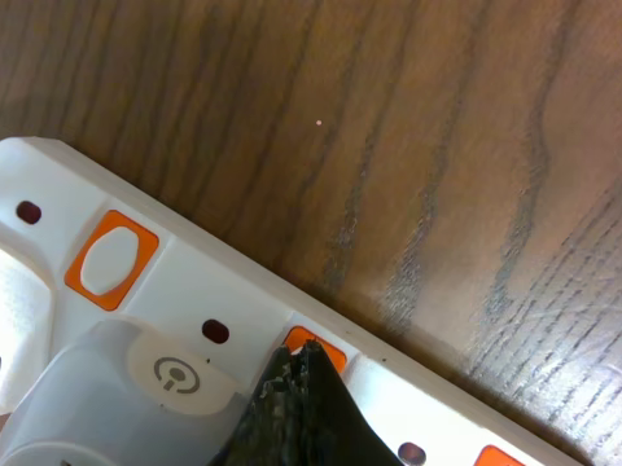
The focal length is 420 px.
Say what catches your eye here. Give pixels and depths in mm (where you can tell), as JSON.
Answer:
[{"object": "orange switch", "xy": [336, 359]}, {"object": "white adapter", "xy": [126, 401], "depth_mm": 70}]

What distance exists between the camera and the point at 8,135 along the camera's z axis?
0.398 ft

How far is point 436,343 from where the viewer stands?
0.398 ft

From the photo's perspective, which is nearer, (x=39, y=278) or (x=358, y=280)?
(x=39, y=278)

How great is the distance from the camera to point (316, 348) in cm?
9.1

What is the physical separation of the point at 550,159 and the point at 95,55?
4.99 inches

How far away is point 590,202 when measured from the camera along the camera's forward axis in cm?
11.2

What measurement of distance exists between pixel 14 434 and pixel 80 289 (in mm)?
35

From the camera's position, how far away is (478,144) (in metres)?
0.112

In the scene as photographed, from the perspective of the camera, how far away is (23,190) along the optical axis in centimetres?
9.9

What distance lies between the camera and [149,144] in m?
0.118

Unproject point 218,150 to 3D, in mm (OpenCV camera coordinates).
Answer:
(-26, -23, 117)

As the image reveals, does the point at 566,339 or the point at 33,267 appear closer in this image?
the point at 33,267

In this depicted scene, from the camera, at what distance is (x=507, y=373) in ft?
0.397

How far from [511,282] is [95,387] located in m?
0.103

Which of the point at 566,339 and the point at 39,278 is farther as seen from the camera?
the point at 566,339

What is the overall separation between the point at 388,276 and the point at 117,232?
0.239 ft

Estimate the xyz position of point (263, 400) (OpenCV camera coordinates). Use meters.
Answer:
(-0.008, 0.028, 0.069)
